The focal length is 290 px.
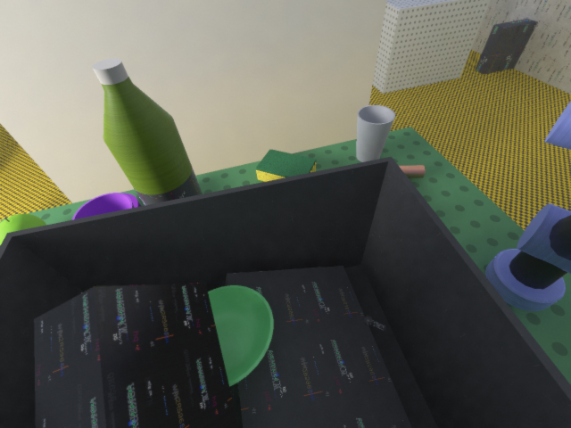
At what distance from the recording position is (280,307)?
341 mm

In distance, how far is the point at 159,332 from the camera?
195 millimetres

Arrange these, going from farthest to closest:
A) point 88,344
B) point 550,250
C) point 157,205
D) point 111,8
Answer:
point 111,8 → point 550,250 → point 157,205 → point 88,344

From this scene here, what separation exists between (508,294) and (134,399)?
47.7 cm

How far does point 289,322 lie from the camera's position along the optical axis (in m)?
0.331

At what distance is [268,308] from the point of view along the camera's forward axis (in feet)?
0.960

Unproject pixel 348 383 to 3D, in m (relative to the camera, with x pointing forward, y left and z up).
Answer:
(0.299, -0.066, -0.178)

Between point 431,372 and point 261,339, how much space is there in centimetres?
19.7

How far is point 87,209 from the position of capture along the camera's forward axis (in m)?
0.470

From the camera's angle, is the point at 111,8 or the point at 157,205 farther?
the point at 111,8

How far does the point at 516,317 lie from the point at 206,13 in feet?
2.504

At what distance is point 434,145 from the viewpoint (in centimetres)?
186.8

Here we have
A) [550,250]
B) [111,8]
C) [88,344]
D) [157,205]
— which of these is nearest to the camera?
[88,344]

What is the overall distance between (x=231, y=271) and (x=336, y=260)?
0.538ft

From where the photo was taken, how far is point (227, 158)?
0.932m

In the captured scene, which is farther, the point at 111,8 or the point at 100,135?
the point at 100,135

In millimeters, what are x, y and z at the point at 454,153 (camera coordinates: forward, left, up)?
(1803, -1069, 381)

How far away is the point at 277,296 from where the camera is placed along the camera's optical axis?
0.350 m

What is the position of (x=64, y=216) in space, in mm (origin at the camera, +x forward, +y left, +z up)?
(597, 462, -5)

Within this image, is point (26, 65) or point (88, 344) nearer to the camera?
point (88, 344)

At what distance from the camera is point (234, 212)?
318 millimetres

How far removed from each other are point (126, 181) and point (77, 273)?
2.080 feet

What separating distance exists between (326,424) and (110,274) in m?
0.293
